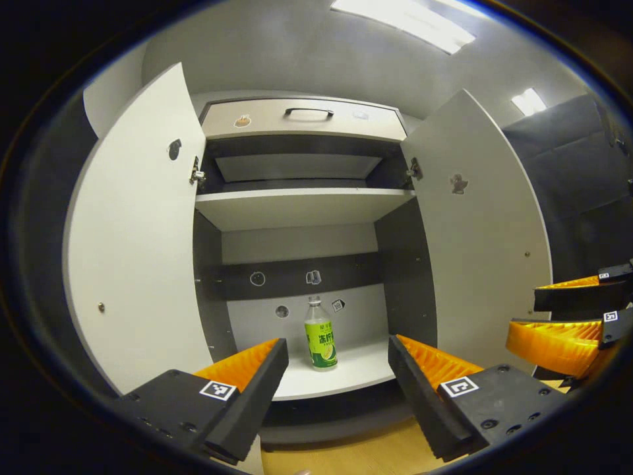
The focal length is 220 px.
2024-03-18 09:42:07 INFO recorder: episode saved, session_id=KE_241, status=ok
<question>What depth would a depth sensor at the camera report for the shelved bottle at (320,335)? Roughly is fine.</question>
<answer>417 millimeters</answer>
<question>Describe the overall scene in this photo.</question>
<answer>A fisheye view shows a white and dark cabinet with both doors swung open and a bottle with a green label standing on its lower shelf. Small stickers decorate the cabinet, and a gripper with orange fingers and square black-and-white markers reaches in from the bottom. Another orange-fingered gripper is visible at the right, and bright ceiling lights are overhead.</answer>
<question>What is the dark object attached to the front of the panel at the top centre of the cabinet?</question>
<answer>It is a handle.</answer>
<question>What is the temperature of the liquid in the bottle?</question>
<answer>Can't tell from the photo.</answer>
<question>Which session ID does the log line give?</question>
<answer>KE_241</answer>
